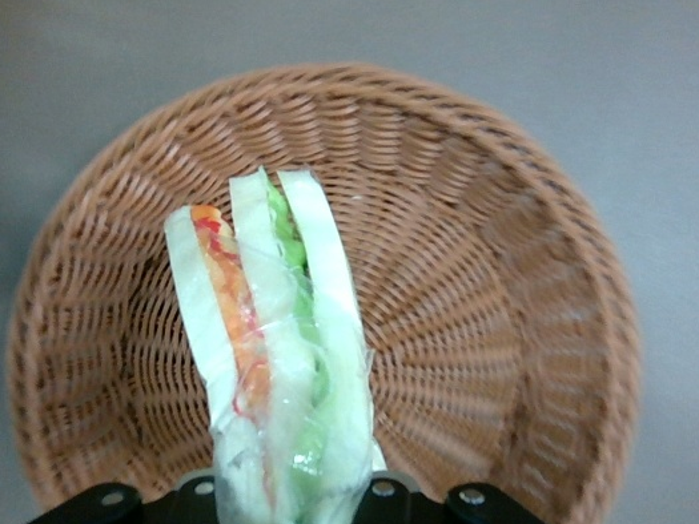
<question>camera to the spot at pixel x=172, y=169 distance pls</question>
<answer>approximately 24.4 cm</answer>
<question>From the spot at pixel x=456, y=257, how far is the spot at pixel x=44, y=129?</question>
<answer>approximately 23.2 cm</answer>
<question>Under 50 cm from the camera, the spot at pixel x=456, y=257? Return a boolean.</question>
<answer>true</answer>
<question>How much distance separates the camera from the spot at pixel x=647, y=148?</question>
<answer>approximately 28.6 cm</answer>
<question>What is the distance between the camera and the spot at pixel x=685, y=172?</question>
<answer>approximately 28.7 cm</answer>
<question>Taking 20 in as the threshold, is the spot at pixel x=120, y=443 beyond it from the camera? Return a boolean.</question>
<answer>false</answer>
